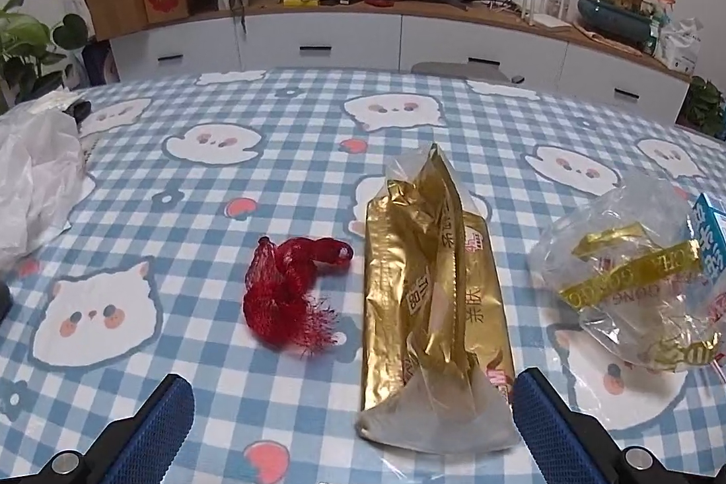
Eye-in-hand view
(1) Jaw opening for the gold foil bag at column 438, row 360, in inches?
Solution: Close to 3.1 in.
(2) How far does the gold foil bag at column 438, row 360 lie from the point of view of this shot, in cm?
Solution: Somewhere near 13.2 cm.
